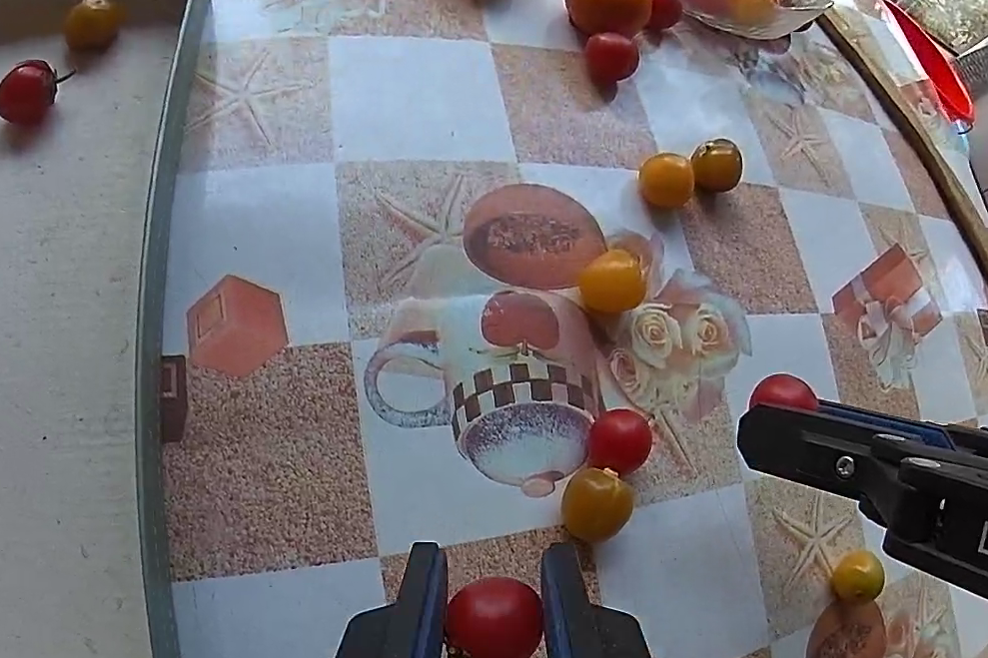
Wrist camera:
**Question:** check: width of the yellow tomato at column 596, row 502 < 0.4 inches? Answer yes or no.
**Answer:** No.

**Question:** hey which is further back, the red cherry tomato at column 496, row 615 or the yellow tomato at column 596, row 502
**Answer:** The yellow tomato.

